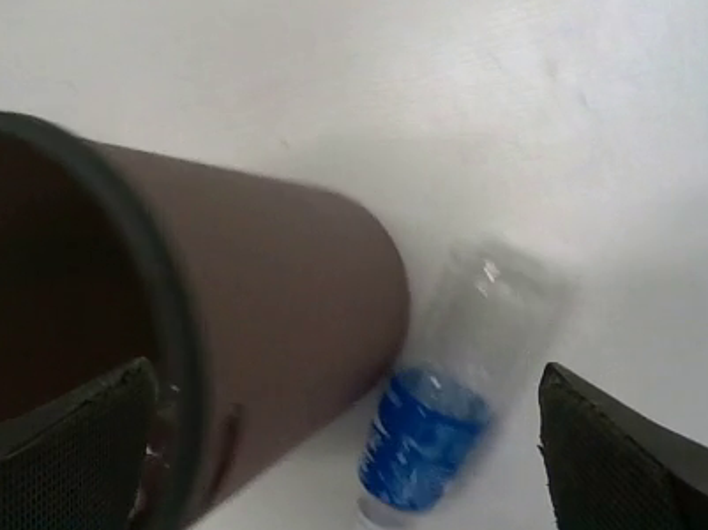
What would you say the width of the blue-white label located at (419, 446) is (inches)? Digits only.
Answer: 2.3
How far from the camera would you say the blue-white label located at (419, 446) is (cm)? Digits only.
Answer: 40.1
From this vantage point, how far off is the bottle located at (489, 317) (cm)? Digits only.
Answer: 44.1
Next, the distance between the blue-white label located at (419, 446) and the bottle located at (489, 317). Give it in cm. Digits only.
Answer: 9.6
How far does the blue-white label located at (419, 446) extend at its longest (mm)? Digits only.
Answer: 83
